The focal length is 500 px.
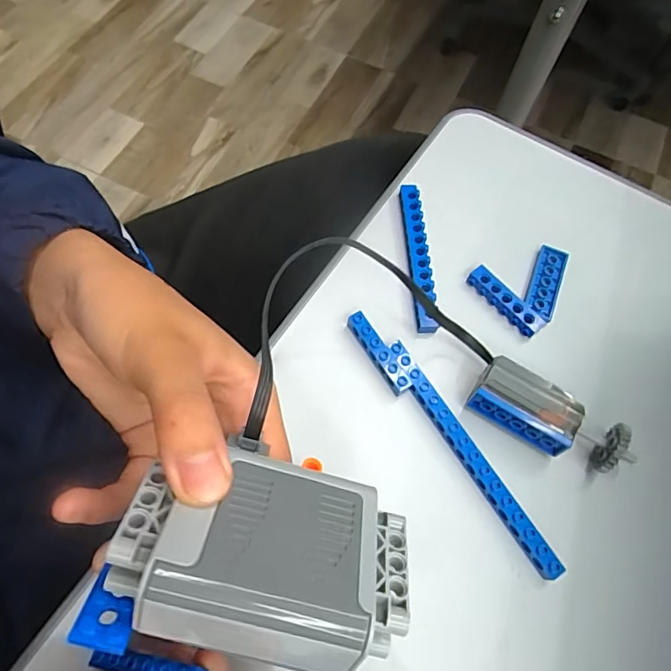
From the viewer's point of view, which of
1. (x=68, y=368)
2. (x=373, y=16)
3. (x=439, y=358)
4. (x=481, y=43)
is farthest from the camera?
(x=373, y=16)

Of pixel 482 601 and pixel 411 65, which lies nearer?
pixel 482 601

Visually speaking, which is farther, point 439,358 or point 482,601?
point 439,358

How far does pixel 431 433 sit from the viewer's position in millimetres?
247

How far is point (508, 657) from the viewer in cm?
20.9

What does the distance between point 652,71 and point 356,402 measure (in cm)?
124.5

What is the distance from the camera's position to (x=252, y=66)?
120.9 centimetres

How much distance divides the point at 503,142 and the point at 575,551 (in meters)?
0.26

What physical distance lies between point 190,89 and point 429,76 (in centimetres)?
58.9

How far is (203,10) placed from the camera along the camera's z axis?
125.6 cm

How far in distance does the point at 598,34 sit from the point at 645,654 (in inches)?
55.19

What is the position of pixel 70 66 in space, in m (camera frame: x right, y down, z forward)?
(-0.637, -0.646, 1.194)

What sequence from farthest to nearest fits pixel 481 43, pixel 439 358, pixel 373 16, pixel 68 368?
pixel 373 16, pixel 481 43, pixel 439 358, pixel 68 368

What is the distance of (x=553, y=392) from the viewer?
23.6cm

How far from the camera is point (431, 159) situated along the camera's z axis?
0.36 m

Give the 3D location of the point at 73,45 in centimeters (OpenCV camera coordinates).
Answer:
(-65.3, -72.3, 123.7)

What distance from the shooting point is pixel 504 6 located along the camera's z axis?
1.19 meters

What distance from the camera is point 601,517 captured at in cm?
23.7

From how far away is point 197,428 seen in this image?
0.492 feet

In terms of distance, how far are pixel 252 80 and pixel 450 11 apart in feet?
1.72

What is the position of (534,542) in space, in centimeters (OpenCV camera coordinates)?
(8.7, 9.1, 21.8)

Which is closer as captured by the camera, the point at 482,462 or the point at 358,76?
the point at 482,462

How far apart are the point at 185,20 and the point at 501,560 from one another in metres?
1.48
